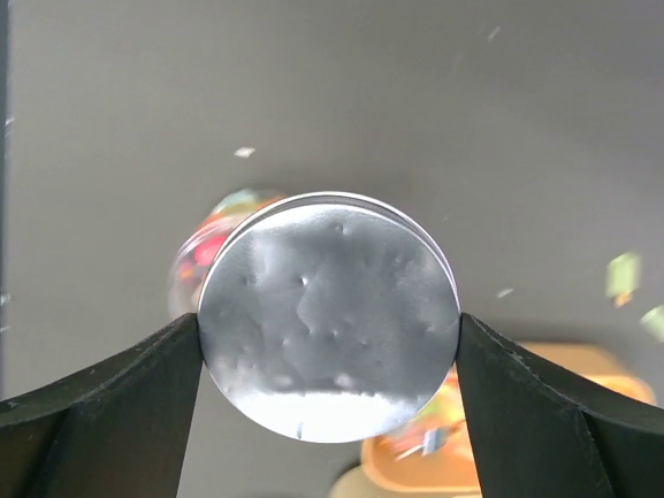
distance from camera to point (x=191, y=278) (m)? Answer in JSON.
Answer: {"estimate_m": 0.273}
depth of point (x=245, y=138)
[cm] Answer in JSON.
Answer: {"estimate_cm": 24.5}
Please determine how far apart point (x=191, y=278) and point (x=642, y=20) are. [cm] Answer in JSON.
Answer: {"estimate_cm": 28.5}
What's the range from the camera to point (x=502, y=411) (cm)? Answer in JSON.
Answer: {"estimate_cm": 10.4}
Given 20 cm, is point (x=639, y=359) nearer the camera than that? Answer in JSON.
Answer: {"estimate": false}
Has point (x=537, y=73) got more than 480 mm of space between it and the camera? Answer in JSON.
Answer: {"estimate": false}
